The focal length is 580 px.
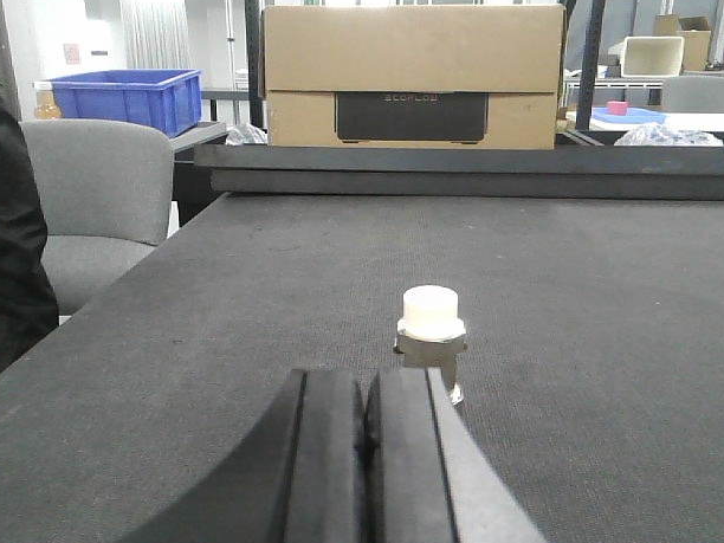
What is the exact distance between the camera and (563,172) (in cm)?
87.3

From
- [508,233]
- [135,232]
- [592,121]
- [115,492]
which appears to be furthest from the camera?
[592,121]

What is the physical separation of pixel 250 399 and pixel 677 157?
0.75 m

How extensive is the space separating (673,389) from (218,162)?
686mm

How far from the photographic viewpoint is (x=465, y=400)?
1.352ft

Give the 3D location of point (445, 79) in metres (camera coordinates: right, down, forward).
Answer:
(0.123, -0.283, 0.852)

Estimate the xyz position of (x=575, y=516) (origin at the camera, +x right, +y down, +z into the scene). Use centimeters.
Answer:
(11.2, 12.8, 31.6)

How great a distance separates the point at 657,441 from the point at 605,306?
0.654 ft

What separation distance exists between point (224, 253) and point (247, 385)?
288 millimetres

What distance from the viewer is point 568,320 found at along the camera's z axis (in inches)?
20.75

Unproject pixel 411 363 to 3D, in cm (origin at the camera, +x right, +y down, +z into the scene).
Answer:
(2.9, 5.4, 34.4)

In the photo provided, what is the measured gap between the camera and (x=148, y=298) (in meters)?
0.57

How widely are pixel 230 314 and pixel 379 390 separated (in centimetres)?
45.9

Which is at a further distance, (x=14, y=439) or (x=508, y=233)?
(x=508, y=233)

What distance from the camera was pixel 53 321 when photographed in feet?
2.32

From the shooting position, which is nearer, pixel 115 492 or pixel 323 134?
pixel 115 492

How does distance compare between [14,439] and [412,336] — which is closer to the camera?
[412,336]

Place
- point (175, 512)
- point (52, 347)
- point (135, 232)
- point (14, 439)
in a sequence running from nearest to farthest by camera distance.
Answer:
1. point (175, 512)
2. point (14, 439)
3. point (52, 347)
4. point (135, 232)

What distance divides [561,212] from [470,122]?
0.615ft

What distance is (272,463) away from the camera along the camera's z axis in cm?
8.0

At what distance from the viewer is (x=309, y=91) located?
0.87m

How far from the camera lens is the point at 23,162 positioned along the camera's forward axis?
670 millimetres

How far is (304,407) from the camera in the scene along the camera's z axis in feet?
0.30
